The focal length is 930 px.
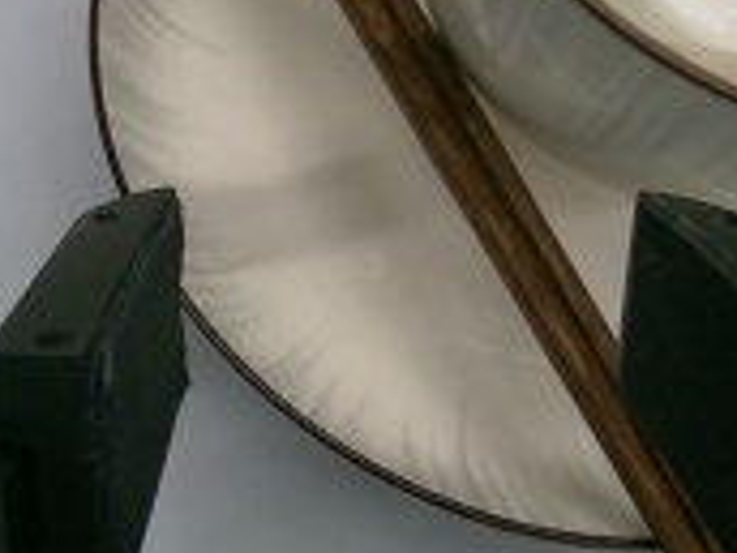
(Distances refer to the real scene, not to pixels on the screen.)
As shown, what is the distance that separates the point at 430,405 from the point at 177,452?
4.6 cm

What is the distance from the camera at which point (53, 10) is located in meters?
0.195

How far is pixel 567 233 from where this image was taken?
0.191 metres

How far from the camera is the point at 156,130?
0.167 metres

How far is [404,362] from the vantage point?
0.560 ft

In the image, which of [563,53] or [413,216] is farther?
[413,216]

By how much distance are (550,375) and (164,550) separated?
0.077 meters

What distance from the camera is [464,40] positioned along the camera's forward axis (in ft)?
0.498

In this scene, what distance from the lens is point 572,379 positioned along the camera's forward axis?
144mm

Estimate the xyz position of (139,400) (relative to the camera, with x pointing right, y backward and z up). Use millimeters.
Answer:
(-21, -83, -11)

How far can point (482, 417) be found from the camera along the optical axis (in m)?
0.168

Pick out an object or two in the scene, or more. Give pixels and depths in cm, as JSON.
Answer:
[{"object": "chopsticks", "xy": [477, 165], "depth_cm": 15.4}]

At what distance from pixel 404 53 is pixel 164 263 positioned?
71 millimetres

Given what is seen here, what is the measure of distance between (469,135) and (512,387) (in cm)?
5.0

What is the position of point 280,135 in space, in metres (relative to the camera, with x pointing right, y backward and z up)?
(-0.018, -0.186, 0.029)

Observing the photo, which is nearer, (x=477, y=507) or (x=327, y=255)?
(x=477, y=507)

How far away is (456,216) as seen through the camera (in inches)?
7.38

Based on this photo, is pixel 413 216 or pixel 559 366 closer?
pixel 559 366
